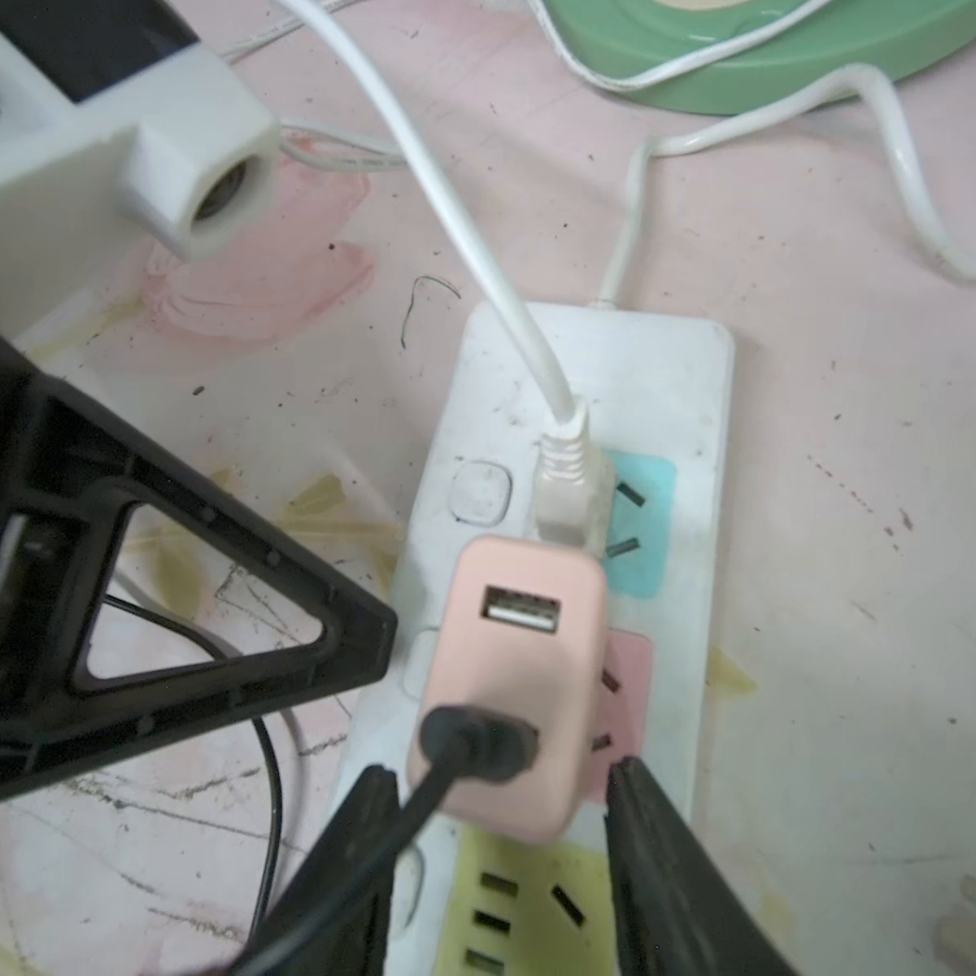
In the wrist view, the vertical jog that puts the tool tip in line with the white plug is 3.8 cm up.
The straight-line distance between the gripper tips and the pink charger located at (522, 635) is 2.9 cm.
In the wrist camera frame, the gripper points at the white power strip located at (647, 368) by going up.
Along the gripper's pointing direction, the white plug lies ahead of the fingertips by 4.3 cm.
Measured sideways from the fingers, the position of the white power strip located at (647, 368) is 4.1 cm to the right.
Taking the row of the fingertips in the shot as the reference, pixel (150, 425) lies above it.
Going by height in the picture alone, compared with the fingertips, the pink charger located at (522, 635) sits higher.
